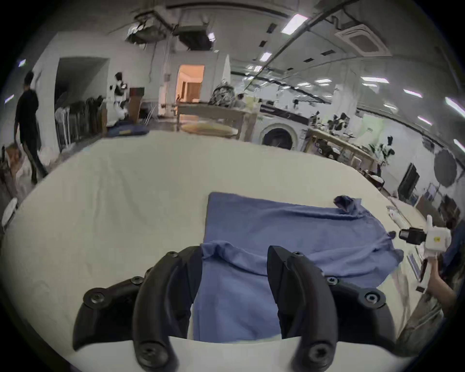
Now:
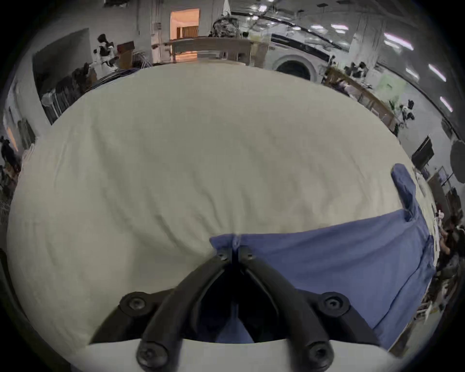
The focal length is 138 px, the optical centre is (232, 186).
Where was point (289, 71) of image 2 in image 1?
[275, 137]
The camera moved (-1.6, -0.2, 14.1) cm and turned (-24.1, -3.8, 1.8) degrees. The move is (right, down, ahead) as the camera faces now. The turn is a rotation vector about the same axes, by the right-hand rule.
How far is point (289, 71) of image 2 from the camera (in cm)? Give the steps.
Same point in image 1: (275, 137)
Lens distortion: too large to triangulate
Estimated depth ≈ 89.5 cm
